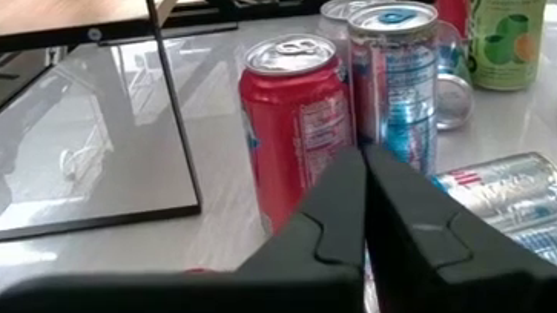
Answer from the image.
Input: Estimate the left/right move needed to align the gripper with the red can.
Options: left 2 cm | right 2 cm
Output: left 2 cm
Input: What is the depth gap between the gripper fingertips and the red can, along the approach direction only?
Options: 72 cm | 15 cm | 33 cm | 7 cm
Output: 15 cm
